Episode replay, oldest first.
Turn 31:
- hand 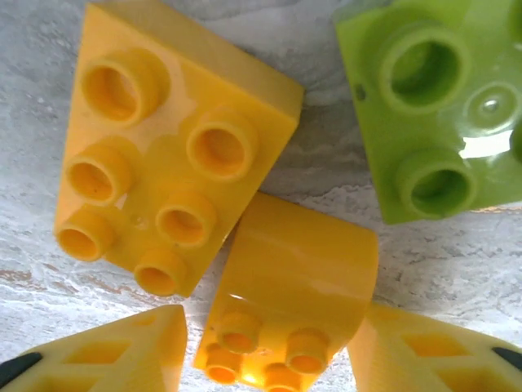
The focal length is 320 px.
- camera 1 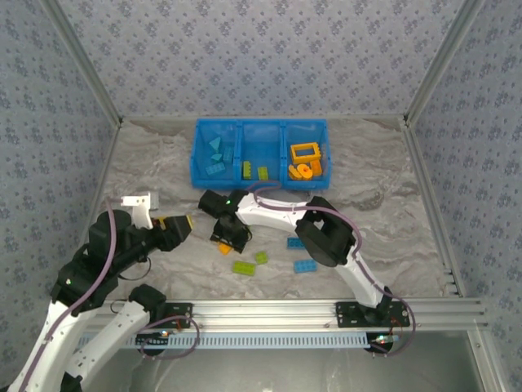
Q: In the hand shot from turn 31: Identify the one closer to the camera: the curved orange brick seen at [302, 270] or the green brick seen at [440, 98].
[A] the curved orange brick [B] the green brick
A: [B] the green brick
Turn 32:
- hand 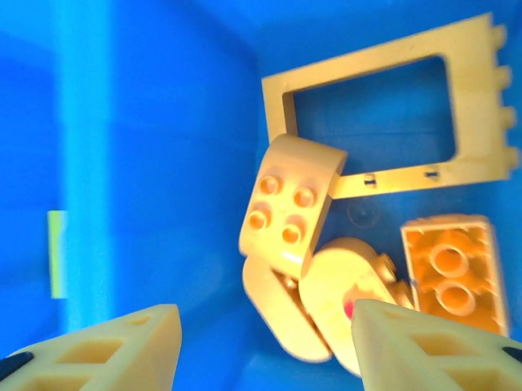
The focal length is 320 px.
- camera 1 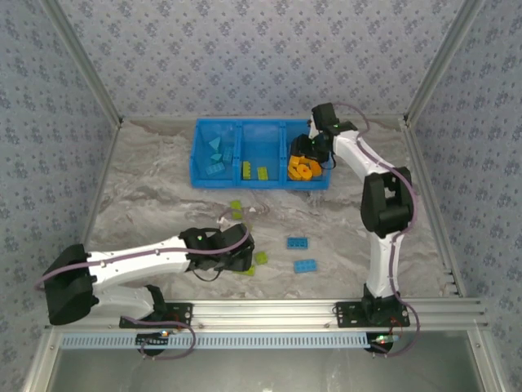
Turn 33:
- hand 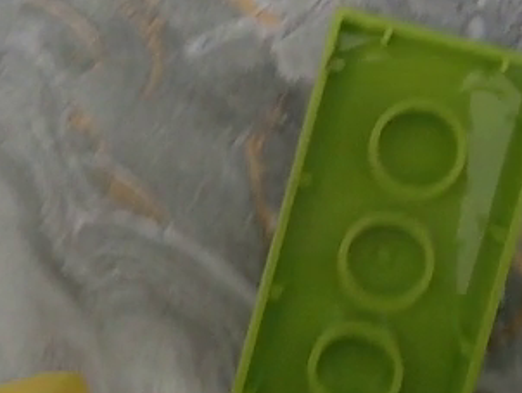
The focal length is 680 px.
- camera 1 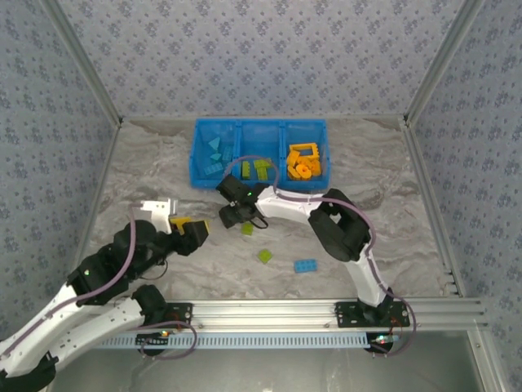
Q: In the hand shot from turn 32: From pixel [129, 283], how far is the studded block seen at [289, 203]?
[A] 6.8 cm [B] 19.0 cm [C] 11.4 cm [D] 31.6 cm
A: [A] 6.8 cm
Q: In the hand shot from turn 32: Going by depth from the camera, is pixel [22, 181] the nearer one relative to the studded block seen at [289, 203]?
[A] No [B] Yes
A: [A] No
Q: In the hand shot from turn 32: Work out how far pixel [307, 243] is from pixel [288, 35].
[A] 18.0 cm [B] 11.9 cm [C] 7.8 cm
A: [B] 11.9 cm
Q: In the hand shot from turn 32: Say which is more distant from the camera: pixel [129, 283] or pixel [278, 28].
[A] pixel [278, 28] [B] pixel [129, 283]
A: [A] pixel [278, 28]
